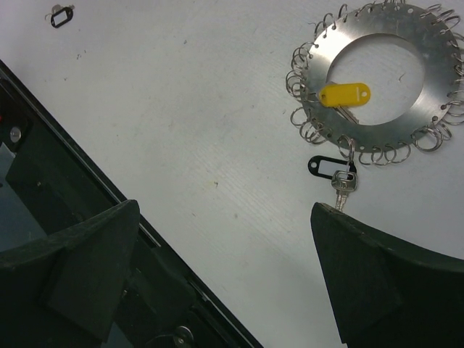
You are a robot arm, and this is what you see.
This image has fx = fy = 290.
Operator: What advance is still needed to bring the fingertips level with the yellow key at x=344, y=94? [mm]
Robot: 162 millimeters.
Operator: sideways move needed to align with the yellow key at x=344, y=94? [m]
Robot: 0.117 meters to the right.
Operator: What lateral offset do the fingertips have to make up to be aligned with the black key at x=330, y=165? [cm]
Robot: 10.7 centimeters to the right.
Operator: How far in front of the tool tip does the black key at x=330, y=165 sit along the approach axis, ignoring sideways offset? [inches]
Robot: 4.5 inches.
